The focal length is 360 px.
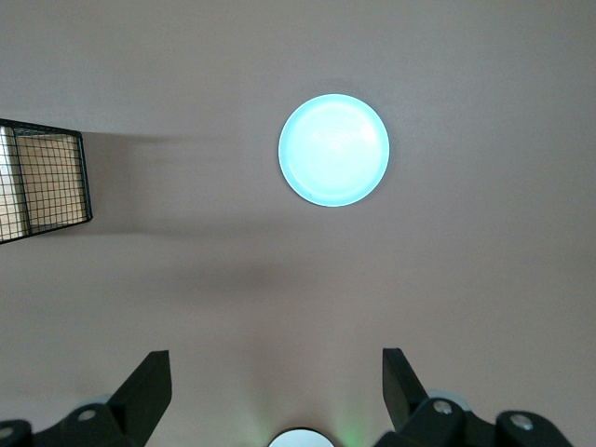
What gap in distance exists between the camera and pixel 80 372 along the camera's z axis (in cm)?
70.3

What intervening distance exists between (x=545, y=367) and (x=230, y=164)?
0.69m

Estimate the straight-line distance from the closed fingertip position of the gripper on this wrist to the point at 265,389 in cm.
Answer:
59.8

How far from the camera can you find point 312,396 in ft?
2.29

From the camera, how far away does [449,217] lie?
63.1 centimetres

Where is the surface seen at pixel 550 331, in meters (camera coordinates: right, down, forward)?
(0.464, 0.198, 0.661)

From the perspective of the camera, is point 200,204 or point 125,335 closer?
point 200,204

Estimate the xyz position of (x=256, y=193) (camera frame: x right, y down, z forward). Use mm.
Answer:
(-77, -56, 634)

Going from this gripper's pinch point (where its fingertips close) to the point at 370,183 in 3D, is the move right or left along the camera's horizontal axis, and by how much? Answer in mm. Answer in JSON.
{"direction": "right", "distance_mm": 130}

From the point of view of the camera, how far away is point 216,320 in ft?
2.22

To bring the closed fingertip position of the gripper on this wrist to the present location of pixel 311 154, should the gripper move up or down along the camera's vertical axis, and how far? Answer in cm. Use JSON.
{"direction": "up", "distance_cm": 18.1}

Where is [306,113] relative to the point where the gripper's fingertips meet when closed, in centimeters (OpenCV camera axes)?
(2.2, -24.8, 44.2)

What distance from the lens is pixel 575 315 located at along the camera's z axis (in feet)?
2.15

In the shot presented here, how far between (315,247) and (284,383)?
10.90 inches

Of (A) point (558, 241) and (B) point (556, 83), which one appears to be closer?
(B) point (556, 83)

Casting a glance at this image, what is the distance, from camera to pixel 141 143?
62.4 cm

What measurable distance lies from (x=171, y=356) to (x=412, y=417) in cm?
68.0

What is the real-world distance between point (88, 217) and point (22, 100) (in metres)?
0.23

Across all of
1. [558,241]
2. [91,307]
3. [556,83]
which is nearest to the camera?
[556,83]

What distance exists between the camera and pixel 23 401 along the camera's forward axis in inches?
28.21

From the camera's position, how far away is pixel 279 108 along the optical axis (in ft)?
2.00

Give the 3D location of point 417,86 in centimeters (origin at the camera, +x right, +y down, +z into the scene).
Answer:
(19.5, -23.1, 59.5)

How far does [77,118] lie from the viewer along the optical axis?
0.62 meters

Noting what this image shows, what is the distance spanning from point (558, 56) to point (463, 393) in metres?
0.62

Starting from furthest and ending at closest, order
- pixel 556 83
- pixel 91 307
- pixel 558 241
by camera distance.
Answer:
pixel 91 307 → pixel 558 241 → pixel 556 83

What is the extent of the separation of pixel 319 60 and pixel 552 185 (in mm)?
452
